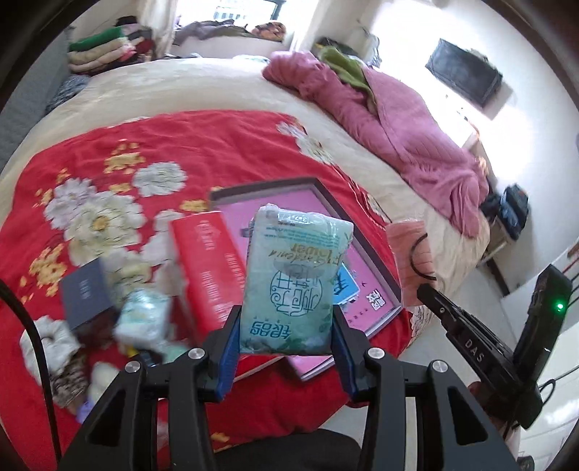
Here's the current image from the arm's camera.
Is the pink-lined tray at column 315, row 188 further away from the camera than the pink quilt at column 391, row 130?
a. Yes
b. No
b

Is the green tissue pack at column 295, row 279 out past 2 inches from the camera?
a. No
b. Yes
b

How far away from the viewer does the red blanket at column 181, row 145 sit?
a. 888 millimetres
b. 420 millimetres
b

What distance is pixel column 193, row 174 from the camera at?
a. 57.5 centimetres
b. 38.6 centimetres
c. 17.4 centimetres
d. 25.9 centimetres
b

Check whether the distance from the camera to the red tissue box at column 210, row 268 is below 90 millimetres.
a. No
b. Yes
a

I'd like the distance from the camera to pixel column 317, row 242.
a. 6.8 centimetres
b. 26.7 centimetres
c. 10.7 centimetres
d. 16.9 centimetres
c

